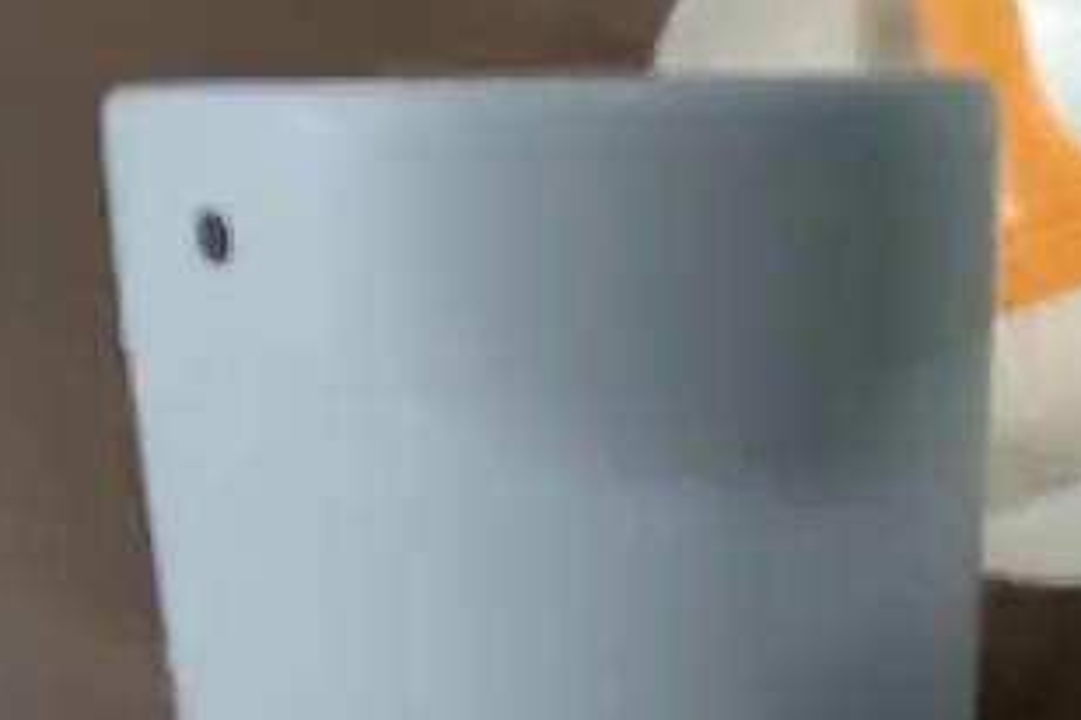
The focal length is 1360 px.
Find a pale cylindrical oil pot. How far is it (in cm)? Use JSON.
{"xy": [571, 616], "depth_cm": 7.2}
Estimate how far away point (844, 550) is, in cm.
7.7
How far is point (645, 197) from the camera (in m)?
0.067
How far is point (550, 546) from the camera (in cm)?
7.1
